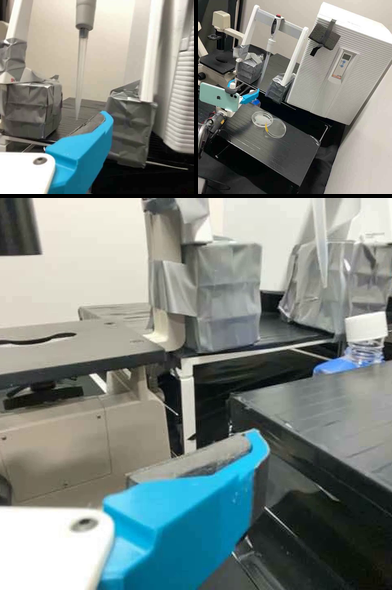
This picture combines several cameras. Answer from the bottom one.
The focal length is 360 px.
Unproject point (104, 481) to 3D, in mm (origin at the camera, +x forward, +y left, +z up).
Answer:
(369, 93, -89)

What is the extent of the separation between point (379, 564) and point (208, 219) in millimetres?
350

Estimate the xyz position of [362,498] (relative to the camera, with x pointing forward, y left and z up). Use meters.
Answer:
(0.180, -0.086, -0.054)

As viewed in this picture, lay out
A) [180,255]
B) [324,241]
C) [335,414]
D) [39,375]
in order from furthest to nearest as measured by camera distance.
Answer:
[324,241] → [180,255] → [39,375] → [335,414]

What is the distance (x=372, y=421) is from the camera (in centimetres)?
23.0

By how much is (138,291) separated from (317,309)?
21.09 inches

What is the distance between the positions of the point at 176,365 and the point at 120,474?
0.430 feet

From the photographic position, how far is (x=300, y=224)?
0.550 m

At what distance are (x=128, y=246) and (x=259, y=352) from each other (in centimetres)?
57.1

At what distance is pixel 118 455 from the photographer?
1.205 ft

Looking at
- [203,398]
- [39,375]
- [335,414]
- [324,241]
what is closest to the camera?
[335,414]

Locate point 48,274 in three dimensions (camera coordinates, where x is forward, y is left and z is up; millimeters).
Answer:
(812, 325, 264)

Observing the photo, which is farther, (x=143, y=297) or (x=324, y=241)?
(x=143, y=297)

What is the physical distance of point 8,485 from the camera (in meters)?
0.324

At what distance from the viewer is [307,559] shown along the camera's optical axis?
1.051 ft

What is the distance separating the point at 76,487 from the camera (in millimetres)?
358

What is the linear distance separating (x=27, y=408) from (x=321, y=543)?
0.306m

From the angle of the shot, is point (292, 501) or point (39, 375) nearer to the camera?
point (39, 375)

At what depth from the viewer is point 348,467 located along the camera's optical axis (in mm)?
186

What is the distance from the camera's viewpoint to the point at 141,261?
0.883 meters

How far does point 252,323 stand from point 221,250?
0.287ft

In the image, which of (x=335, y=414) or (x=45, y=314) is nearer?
(x=335, y=414)

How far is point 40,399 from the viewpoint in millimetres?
359
